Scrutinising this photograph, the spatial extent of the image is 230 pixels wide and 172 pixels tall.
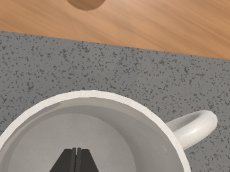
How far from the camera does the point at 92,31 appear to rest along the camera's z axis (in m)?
0.253

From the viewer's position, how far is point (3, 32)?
240 mm

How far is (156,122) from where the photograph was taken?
157 millimetres

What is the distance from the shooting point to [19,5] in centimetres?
24.6

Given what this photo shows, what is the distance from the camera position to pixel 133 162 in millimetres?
239

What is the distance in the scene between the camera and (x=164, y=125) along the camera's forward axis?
158mm

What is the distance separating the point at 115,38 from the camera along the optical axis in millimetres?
255
